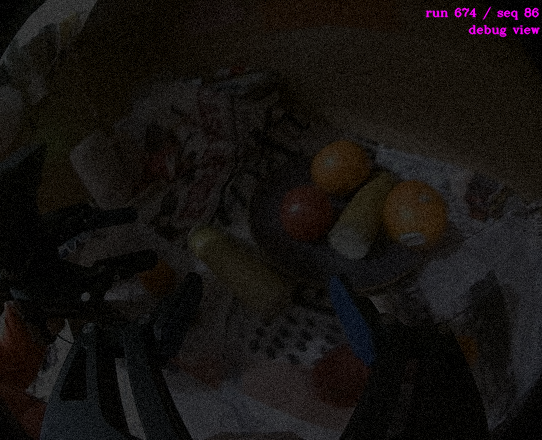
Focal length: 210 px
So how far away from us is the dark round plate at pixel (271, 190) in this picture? 10 inches.
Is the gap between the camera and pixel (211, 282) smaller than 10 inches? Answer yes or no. Yes.
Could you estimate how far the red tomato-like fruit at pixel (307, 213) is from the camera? 7 inches.
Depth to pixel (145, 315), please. 3 inches.
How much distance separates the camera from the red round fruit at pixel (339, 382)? 3 inches.
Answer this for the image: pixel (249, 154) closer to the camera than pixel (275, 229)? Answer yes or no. No.
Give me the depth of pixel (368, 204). 7 inches.
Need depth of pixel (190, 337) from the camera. 6 inches.
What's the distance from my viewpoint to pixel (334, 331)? 6 inches.
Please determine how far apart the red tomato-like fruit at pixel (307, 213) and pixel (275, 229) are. 2 inches.
